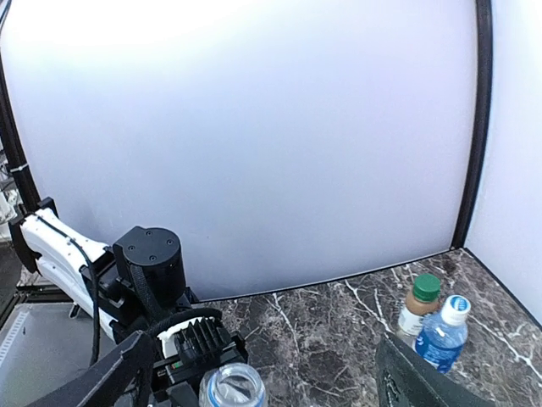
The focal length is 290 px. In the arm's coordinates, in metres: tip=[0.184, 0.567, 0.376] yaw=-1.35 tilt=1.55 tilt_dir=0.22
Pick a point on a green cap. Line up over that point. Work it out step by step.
Green cap: pixel (427, 286)
Where the gripper would land: below the picture
Offset right in the picture ~ 0.212 m
Offset up in the picture ~ 0.200 m
Picture right, in the arm's axes = (cos(yaw), sin(yaw)) = (cos(-1.35), sin(-1.35)) = (0.219, -0.976)
Picture up, in the arm's axes = (-sin(yaw), cos(yaw)) = (0.976, 0.219)
Move = offset right * picture right + offset up * picture up = 0.212 * (0.219, -0.976) + 0.200 * (0.976, 0.219) = (0.242, -0.163) m
Goal = tip + move = (0.184, 0.567) + (0.242, -0.163) = (0.426, 0.404) m
Distance to move = sqrt(0.242**2 + (-0.163)**2) = 0.292 m
Lined up before moving (within 0.02 m)? 0.292 >= 0.02, so no
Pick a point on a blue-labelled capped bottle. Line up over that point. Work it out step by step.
Blue-labelled capped bottle: pixel (444, 332)
Where the gripper would land: below the picture
Offset right in the picture ~ 0.198 m
Offset up in the picture ~ 0.116 m
Picture right, in the arm's axes = (cos(yaw), sin(yaw)) = (cos(-1.35), sin(-1.35)) = (0.219, -0.976)
Picture up, in the arm's axes = (-sin(yaw), cos(yaw)) = (0.976, 0.219)
Move = offset right * picture right + offset up * picture up = 0.198 * (0.219, -0.976) + 0.116 * (0.976, 0.219) = (0.157, -0.168) m
Goal = tip + move = (0.184, 0.567) + (0.157, -0.168) = (0.341, 0.399) m
Distance to move = sqrt(0.157**2 + (-0.168)**2) = 0.230 m
Lined up before moving (within 0.02 m)? 0.230 >= 0.02, so no
